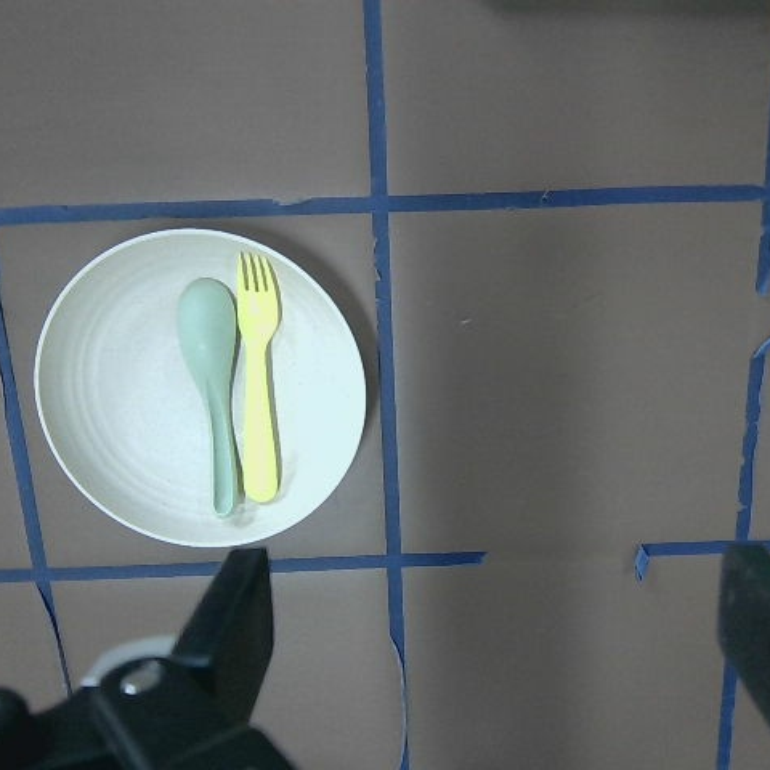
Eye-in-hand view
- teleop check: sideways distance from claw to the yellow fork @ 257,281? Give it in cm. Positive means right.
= -12.7
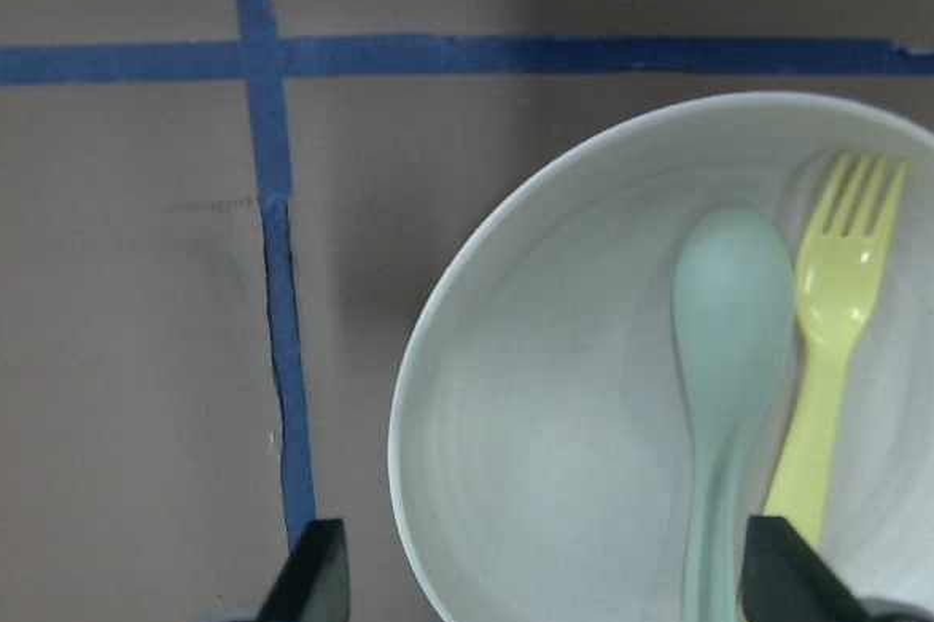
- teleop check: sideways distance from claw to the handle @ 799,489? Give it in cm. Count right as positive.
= +8.3
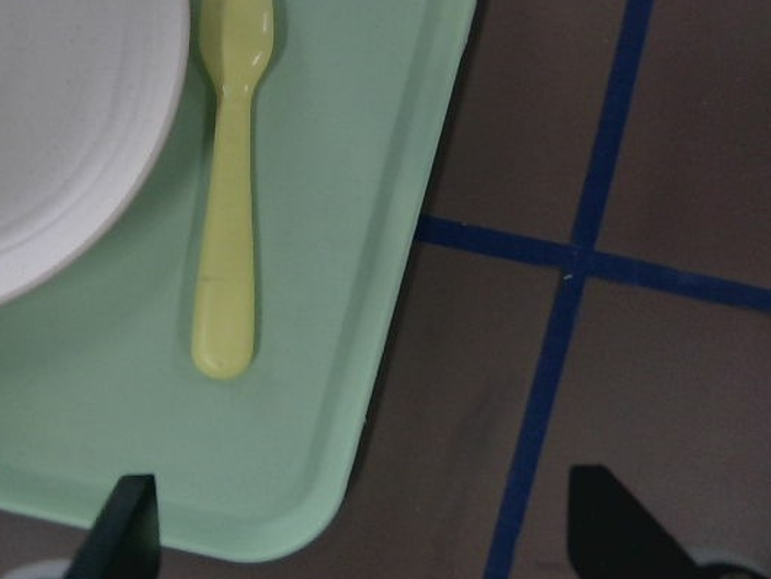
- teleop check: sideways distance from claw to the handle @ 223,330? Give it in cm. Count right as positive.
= -4.3
